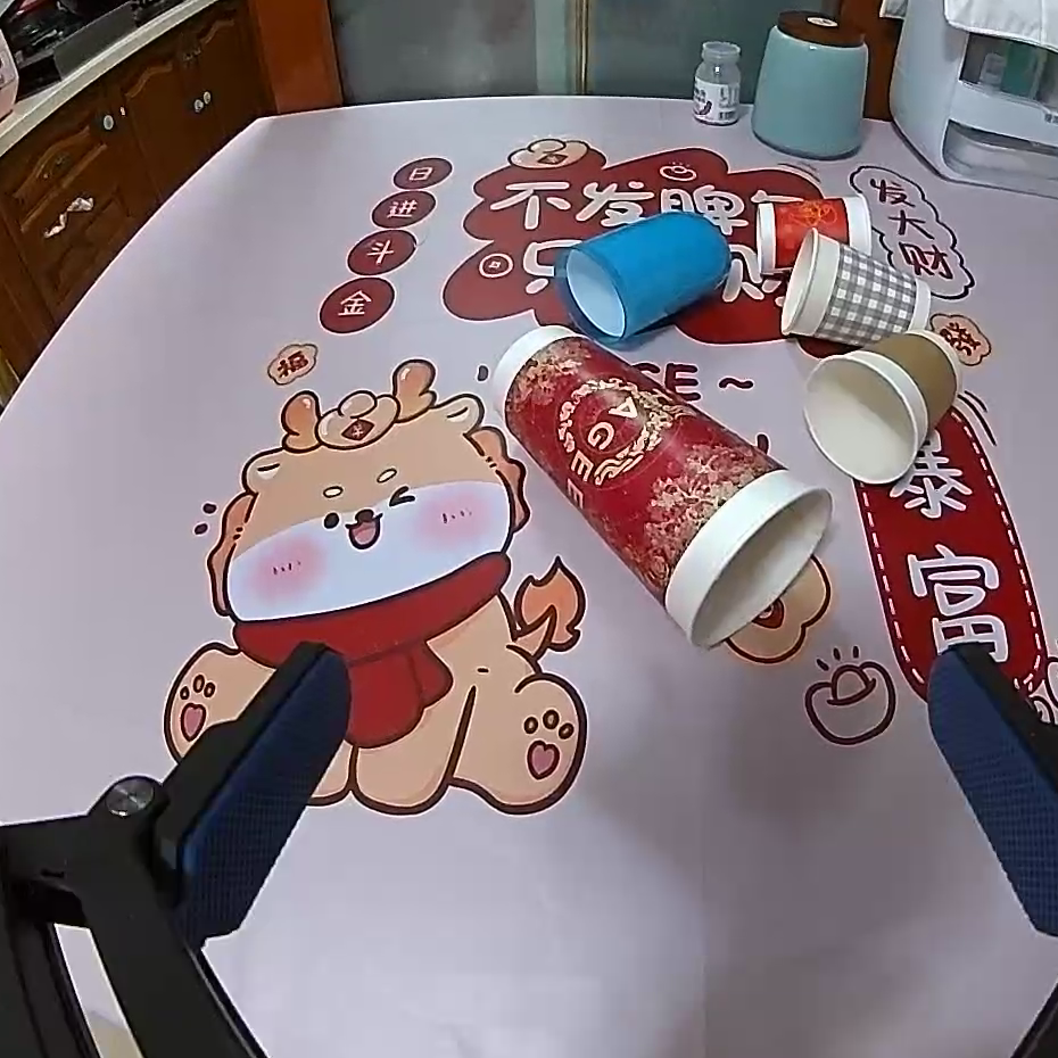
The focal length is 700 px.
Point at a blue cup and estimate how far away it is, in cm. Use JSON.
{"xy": [644, 280], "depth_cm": 42.0}
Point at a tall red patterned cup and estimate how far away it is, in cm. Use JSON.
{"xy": [655, 485], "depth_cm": 28.7}
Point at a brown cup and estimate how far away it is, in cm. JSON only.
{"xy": [883, 405], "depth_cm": 35.9}
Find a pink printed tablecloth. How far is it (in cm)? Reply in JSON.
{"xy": [525, 934], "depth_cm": 23.0}
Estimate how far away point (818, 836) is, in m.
0.26
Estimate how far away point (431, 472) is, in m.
0.38
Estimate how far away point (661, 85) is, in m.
0.78
